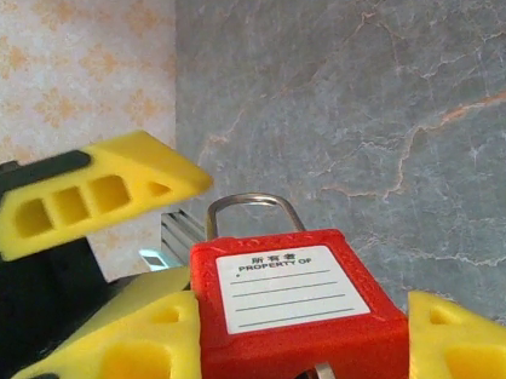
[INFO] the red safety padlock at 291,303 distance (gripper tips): 0.9 cm
